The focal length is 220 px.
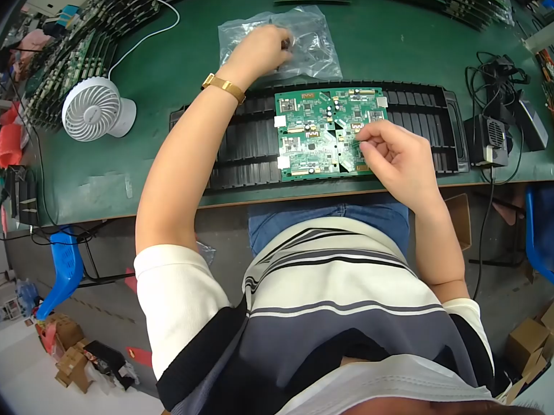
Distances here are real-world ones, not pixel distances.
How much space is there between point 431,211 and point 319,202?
0.25 meters

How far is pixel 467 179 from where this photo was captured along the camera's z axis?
26.5cm

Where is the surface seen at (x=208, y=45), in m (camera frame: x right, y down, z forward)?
(-0.141, -0.319, 0.339)

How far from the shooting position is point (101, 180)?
0.36 metres

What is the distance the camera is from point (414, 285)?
0.24 metres

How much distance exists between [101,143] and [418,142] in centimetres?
54.7

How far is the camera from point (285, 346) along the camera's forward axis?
0.18 m

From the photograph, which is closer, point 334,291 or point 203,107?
point 203,107

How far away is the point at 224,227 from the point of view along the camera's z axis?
1.09 meters

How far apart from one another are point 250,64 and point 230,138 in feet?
0.40

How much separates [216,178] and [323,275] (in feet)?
0.67

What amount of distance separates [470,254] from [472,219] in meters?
0.22

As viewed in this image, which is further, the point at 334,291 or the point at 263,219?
the point at 263,219

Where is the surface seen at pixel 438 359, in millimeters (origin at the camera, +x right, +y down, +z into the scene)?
(168, 161, 145)

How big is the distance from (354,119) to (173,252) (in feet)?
0.84

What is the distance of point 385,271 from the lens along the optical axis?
0.844 feet

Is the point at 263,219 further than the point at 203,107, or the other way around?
the point at 263,219

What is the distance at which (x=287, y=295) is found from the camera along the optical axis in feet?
0.80

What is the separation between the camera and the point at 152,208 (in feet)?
0.68

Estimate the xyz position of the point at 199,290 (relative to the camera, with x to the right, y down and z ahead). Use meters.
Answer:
(-0.076, 0.080, 0.195)

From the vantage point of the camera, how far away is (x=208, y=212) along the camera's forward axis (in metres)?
1.09
